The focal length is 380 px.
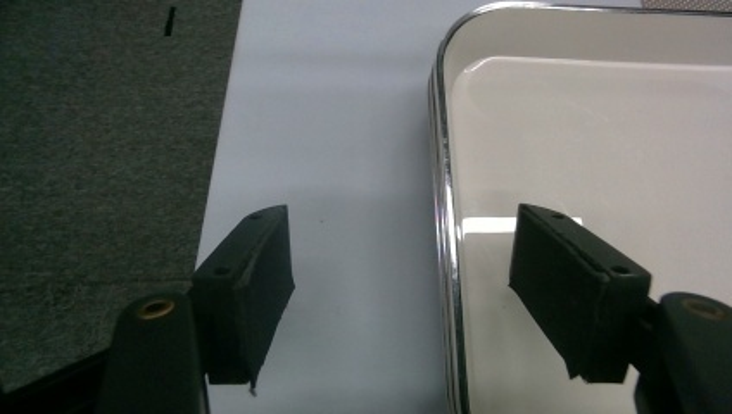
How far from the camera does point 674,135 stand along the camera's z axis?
0.468 feet

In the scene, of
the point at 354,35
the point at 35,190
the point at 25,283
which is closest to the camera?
the point at 354,35

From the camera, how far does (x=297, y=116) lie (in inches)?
5.56

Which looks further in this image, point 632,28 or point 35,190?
point 35,190

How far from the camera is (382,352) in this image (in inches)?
4.54

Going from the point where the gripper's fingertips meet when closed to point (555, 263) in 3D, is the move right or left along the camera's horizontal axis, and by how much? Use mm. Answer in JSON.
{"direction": "right", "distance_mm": 29}

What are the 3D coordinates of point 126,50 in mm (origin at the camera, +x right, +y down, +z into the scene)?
(-601, -392, 930)

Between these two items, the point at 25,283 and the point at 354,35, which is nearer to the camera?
the point at 354,35

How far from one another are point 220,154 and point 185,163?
2.593ft

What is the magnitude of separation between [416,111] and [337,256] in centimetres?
6.4

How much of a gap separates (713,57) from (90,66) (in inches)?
45.31

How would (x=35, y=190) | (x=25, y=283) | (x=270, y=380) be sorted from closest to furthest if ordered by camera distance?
(x=270, y=380), (x=25, y=283), (x=35, y=190)

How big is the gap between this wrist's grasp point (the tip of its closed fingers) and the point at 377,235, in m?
0.01

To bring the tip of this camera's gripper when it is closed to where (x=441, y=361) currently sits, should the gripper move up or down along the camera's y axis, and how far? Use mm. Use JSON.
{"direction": "down", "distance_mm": 40}

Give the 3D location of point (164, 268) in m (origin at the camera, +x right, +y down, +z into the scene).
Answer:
(-0.410, 0.124, 0.756)

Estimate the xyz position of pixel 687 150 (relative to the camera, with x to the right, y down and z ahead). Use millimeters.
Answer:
(122, -21, 141)

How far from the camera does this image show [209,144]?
857mm

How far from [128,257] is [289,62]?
2.550 feet

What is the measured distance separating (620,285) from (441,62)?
85mm

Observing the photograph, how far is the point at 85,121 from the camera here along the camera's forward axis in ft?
2.81

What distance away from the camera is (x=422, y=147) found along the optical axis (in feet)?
0.46

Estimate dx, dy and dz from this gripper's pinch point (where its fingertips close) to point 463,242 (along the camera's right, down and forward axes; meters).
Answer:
(0.022, 0.004, 0.010)

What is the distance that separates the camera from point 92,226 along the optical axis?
77.5cm

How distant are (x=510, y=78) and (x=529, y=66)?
1.0 centimetres

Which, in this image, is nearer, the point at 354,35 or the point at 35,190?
the point at 354,35

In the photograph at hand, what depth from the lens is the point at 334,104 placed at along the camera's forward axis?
144 millimetres

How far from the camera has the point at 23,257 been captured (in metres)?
0.75
